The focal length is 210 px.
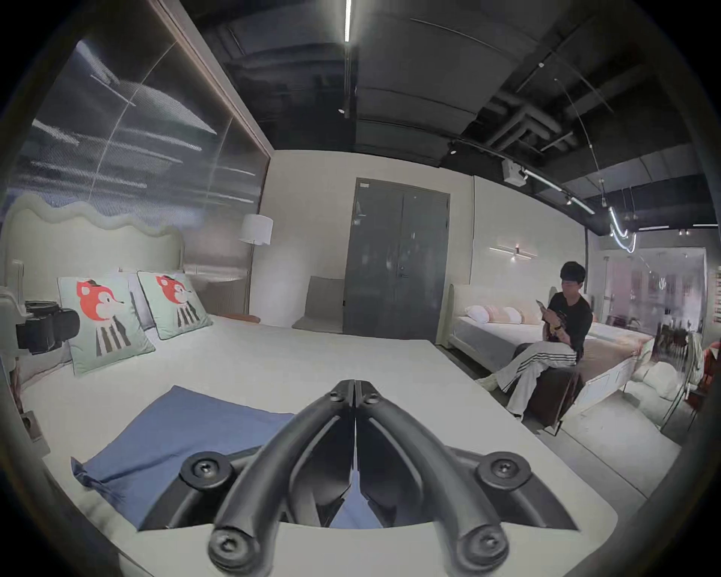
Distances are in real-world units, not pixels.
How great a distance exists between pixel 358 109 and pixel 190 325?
261.0cm

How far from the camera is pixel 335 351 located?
3.464ft

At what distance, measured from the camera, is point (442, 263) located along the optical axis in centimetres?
301.8

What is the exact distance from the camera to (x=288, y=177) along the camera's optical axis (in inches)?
109.98

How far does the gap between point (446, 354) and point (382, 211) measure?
7.177ft

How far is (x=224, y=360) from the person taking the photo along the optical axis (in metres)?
0.738

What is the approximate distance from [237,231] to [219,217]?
46.1 centimetres

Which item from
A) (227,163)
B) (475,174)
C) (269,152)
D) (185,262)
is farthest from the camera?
(475,174)

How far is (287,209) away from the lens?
2.817 meters

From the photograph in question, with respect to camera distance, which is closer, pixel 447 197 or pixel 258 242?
pixel 258 242

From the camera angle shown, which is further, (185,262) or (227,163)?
(227,163)

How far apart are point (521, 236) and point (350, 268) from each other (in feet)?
10.070

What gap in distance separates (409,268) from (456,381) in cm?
232.2

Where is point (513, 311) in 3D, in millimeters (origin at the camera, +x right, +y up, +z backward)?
(2201, -315, -2559)

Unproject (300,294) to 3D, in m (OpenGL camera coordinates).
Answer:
(-0.834, -0.069, -2.886)

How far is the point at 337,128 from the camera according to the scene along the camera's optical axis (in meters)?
2.769

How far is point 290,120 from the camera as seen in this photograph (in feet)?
8.934

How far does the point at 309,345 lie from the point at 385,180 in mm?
2695

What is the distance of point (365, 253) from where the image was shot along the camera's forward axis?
293.6 centimetres

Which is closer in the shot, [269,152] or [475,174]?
[269,152]

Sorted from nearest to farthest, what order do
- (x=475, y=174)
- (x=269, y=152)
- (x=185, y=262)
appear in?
(x=185, y=262) < (x=269, y=152) < (x=475, y=174)

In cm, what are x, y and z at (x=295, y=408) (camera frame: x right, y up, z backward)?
(-18.7, -34.4, -53.7)

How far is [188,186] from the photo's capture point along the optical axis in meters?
1.300
